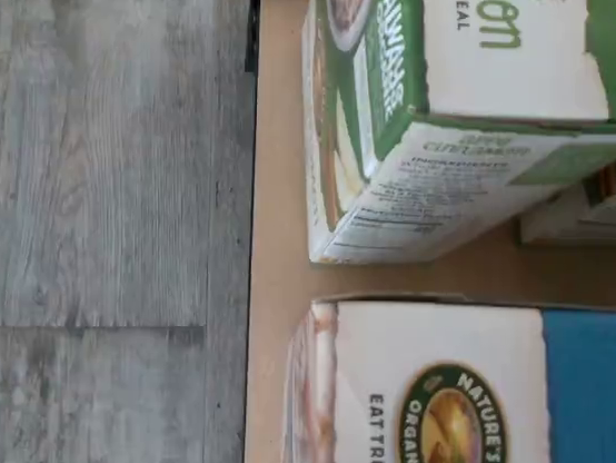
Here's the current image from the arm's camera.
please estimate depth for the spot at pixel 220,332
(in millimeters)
407 mm
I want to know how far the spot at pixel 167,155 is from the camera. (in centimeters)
43.0 cm
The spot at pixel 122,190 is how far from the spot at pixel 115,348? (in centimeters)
9.8 cm
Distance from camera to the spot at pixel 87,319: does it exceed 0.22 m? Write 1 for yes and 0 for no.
1
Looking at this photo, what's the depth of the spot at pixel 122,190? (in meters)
0.423 m
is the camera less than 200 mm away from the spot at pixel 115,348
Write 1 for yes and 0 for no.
0
